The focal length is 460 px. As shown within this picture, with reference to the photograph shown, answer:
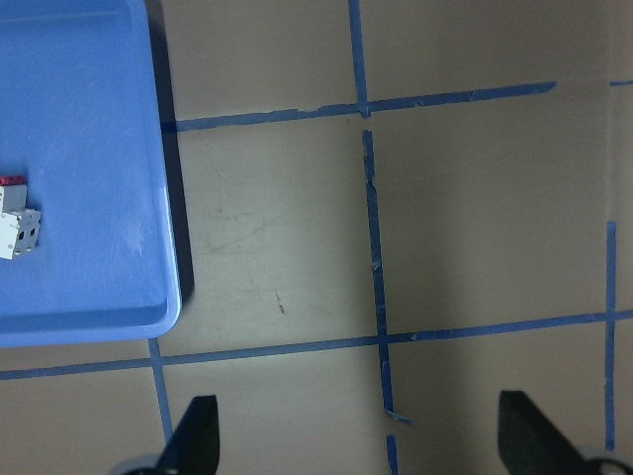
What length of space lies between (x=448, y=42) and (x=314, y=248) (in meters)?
0.235

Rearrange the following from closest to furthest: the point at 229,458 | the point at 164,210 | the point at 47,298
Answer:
1. the point at 164,210
2. the point at 47,298
3. the point at 229,458

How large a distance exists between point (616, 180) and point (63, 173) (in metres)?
0.547

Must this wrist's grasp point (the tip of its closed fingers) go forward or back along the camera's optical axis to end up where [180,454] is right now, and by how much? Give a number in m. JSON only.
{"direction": "back", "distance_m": 0.048}

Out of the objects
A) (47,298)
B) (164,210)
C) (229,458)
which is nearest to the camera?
(164,210)

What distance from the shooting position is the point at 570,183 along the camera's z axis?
1.496 ft

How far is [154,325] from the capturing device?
0.448 metres

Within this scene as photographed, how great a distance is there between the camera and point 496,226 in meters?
0.463

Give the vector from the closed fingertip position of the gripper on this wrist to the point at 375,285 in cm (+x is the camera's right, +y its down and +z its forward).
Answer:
(4.5, -1.0, 31.3)

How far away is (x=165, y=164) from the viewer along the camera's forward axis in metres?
0.448

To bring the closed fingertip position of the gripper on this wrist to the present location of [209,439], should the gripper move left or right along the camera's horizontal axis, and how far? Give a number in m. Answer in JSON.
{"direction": "left", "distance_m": 0.045}

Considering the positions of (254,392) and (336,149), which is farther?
(254,392)

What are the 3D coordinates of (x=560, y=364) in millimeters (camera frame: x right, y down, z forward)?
(259, 135, 492)

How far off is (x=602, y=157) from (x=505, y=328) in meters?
0.195

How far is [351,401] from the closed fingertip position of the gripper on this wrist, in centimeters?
35.8

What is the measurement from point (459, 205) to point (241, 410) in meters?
0.316

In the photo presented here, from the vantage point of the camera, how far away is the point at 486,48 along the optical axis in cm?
43.2

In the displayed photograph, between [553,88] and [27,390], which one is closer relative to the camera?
[553,88]

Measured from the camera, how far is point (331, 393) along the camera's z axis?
1.624 ft

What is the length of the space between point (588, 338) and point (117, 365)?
0.502 m

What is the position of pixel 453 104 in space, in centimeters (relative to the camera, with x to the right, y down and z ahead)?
(12.9, -13.0, 44.1)

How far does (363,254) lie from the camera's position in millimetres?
467

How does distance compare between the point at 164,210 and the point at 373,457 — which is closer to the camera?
the point at 164,210

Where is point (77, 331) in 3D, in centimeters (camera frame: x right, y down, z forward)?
(-23.8, 9.1, 45.2)

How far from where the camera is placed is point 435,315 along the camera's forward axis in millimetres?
480

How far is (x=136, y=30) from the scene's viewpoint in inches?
15.72

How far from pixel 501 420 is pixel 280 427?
0.401 metres
